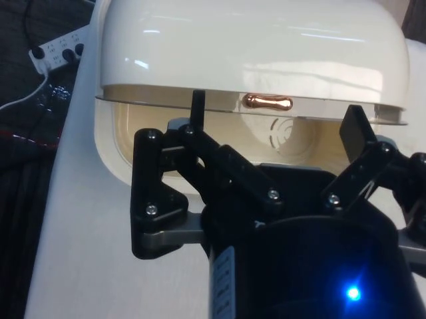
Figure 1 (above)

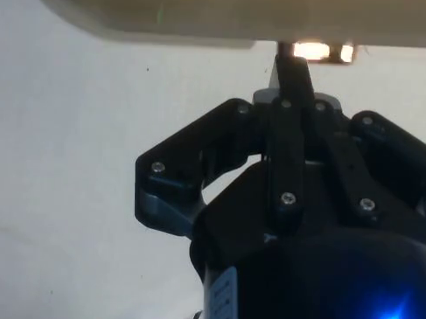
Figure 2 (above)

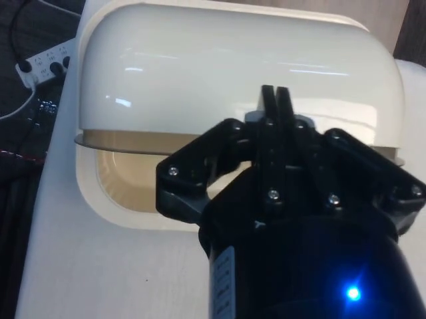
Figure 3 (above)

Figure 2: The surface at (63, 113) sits 0.548 m from the camera.
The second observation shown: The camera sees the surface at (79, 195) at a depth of 0.630 m.
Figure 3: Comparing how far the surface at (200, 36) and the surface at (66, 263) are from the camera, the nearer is the surface at (200, 36).
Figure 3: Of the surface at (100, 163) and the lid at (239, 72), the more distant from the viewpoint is the surface at (100, 163).
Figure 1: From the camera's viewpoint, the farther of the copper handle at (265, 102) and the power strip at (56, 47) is the power strip.
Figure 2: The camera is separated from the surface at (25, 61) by 0.505 m.
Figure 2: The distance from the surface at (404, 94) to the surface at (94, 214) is 0.383 m.
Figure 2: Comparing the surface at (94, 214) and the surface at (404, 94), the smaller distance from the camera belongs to the surface at (404, 94).
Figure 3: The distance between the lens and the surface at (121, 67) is 0.335 m.
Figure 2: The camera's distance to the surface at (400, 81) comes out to 0.542 m.
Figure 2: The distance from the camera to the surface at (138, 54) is 0.505 m.
